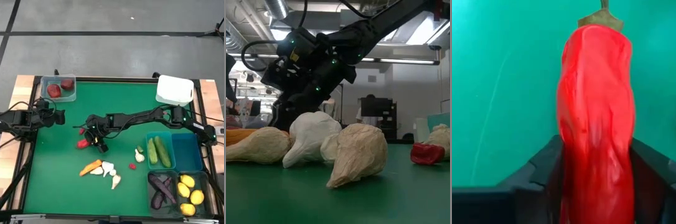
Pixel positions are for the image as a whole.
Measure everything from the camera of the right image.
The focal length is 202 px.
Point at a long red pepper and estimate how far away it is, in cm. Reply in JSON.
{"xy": [597, 118], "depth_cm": 8.8}
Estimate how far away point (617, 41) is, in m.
0.10
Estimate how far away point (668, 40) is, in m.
0.14
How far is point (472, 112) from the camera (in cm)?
11.4
